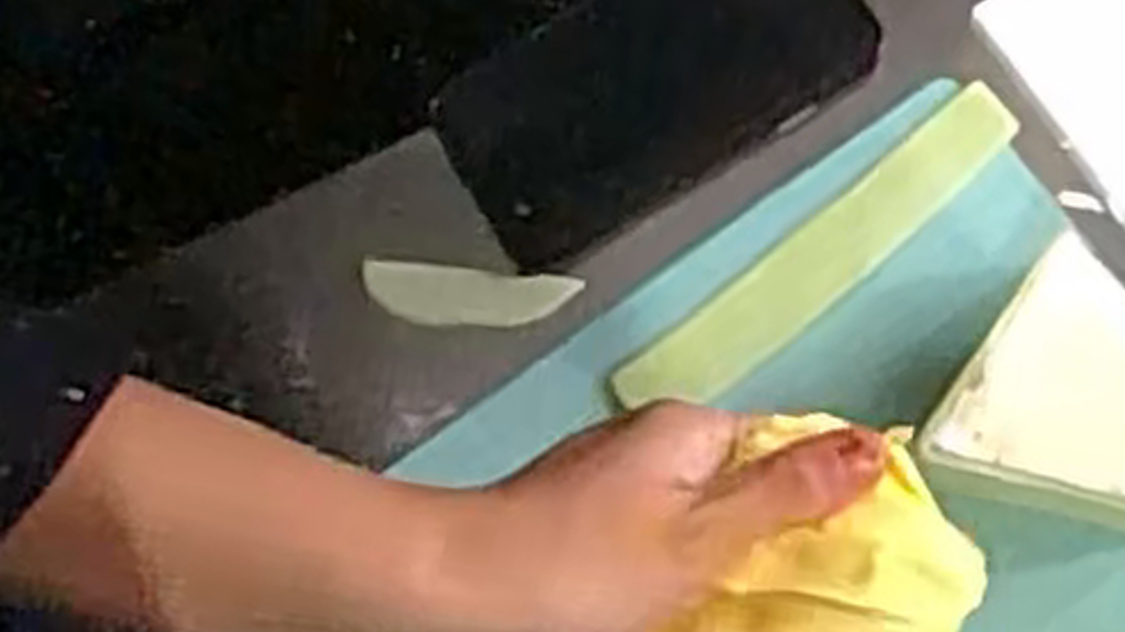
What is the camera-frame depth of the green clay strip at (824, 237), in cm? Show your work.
Opposite edges: (629, 409), (1004, 104)
Physical size parallel to the image plane ≈ 16.5 cm
Apparent size = √((1004 − 629)² + (409 − 104)²) = 483 px
Focal length ≈ 1750 px
Distance = focal length × physical size ÷ apparent size = 1750 × 16.5 ÷ 483 = 59.8 cm
